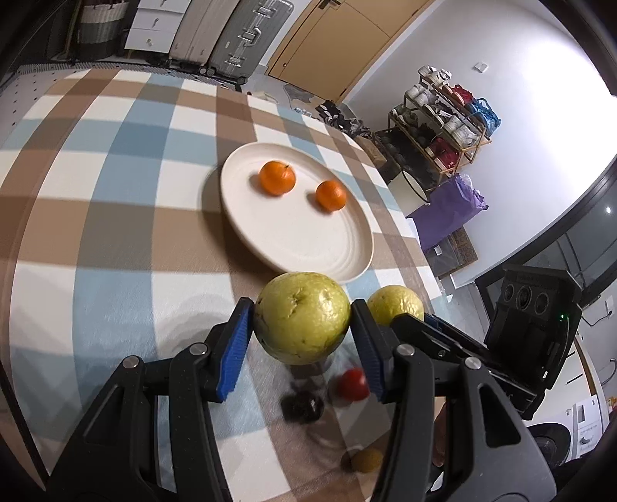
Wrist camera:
Can you tell me whether the surface at (446,373) or the surface at (222,227) is closer to the camera?
surface at (446,373)
As seen in the photo, which lies farther from the camera: the surface at (272,54) or the surface at (371,156)?
surface at (272,54)
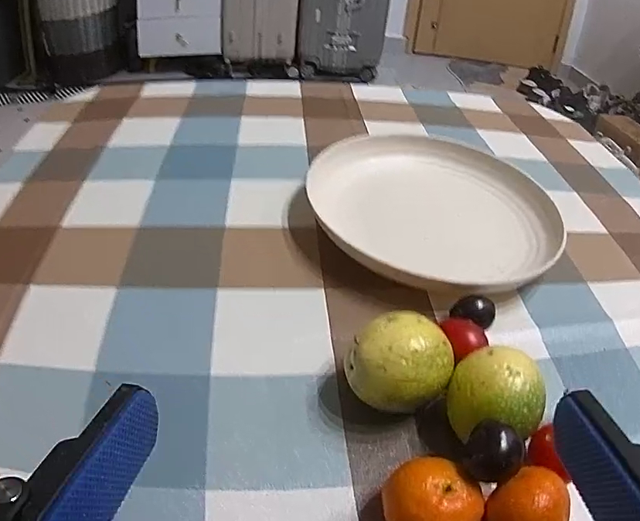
Can you tell me whether the surface at (423,369) or the surface at (440,472) is closer to the camera?
surface at (440,472)
As seen in the photo, which lies farther from the camera: the surface at (579,421) or the surface at (386,176)?
surface at (386,176)
